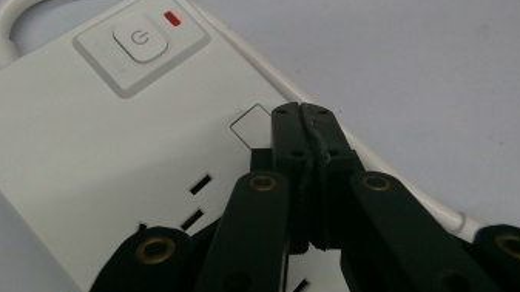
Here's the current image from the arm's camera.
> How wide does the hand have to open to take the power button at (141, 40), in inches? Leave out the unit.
0.5
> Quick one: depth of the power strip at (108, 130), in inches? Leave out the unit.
4.2
